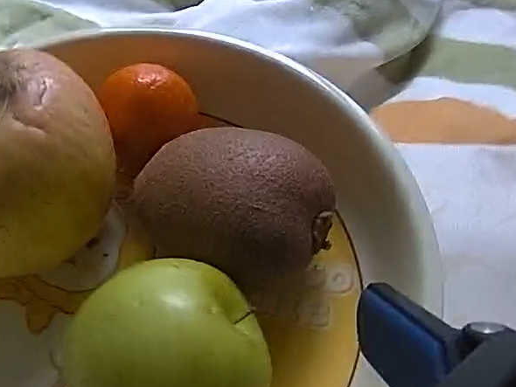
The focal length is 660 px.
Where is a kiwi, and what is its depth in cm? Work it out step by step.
Pixel: (234, 204)
Opposite edges: (152, 158), (319, 251)
Size in pixels = √((319 - 152)² + (251 - 158)²) = 191 px
True size ≈ 5.8 cm
Depth = focal length × true size / size in pixels = 660 × 5.8 / 191 = 20.0 cm
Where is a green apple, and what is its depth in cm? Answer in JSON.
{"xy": [164, 357], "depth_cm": 13.5}
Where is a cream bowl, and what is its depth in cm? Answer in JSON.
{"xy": [387, 161], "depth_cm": 19.7}
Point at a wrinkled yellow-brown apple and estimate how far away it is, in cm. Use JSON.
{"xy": [7, 161], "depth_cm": 17.4}
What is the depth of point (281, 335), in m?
0.193
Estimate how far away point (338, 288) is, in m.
0.200
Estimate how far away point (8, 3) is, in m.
0.610
